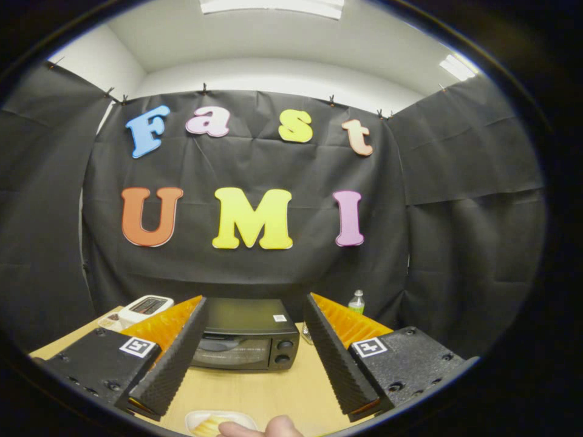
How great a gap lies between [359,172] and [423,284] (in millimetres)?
788

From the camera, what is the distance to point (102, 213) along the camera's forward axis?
621mm

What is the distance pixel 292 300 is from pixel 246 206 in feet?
1.728

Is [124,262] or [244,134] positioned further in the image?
[244,134]

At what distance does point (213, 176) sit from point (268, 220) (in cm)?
35.4

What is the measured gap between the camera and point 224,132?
0.917m

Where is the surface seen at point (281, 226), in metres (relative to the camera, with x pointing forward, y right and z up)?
(0.880, -0.044, -0.041)

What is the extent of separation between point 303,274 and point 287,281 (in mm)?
78

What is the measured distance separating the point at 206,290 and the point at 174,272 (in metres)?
0.162

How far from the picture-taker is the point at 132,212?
0.696 meters

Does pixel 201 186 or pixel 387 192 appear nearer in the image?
pixel 201 186

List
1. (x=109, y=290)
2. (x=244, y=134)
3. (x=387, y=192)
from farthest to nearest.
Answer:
(x=387, y=192) → (x=244, y=134) → (x=109, y=290)

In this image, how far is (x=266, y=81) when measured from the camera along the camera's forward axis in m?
1.132

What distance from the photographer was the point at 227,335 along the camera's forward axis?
0.341 m

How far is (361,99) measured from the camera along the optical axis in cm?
128.5

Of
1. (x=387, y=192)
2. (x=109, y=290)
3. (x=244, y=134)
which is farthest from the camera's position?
(x=387, y=192)

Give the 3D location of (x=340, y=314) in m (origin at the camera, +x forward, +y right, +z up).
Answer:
(0.113, 0.035, -0.070)

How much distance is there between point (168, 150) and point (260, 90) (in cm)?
78.5

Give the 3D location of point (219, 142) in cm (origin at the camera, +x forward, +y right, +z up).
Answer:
(90.1, -35.1, 45.4)

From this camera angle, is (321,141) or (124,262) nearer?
(124,262)

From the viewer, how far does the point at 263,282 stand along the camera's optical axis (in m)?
0.783

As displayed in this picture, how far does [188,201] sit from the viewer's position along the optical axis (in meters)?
0.798

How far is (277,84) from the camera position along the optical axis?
1142 mm
